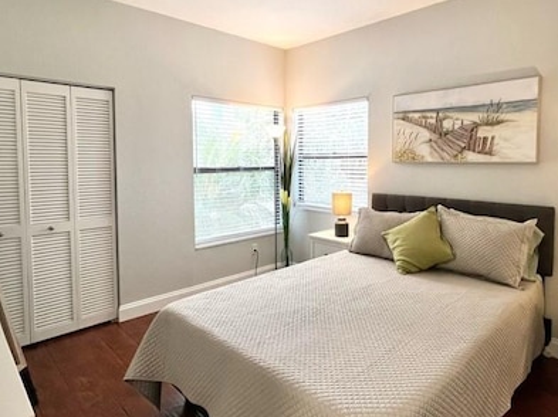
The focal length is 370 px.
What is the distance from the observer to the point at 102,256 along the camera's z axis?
3317 mm

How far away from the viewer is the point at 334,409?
1202 mm

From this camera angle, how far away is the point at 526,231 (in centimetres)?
213

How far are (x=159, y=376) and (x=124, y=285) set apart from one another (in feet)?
4.98

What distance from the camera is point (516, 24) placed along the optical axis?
2251 mm

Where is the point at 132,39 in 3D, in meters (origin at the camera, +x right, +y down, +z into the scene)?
(-1.16, -1.40, 3.17)

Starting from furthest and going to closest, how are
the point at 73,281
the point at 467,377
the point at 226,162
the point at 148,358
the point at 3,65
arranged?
1. the point at 226,162
2. the point at 73,281
3. the point at 3,65
4. the point at 148,358
5. the point at 467,377

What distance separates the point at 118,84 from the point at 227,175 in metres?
1.27

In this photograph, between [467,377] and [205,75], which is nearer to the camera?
[467,377]

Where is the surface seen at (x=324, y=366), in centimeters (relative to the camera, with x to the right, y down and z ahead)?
(18, 58, 142)

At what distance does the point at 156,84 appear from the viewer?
3330 mm

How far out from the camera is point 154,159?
11.2ft

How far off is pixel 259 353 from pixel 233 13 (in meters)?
2.76

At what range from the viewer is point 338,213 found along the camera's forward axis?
3.45 metres

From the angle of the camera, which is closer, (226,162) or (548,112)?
(548,112)

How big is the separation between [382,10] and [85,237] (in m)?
3.03

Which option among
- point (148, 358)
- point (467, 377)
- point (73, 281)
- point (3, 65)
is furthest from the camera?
point (73, 281)

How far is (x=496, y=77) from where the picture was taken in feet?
7.90

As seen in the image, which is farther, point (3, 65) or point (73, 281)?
point (73, 281)

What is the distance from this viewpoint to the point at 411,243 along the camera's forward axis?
2.45m

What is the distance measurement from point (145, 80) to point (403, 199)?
241cm

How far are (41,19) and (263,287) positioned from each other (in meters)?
2.41

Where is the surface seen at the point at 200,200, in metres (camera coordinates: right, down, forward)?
(-0.71, -0.10, 3.78)
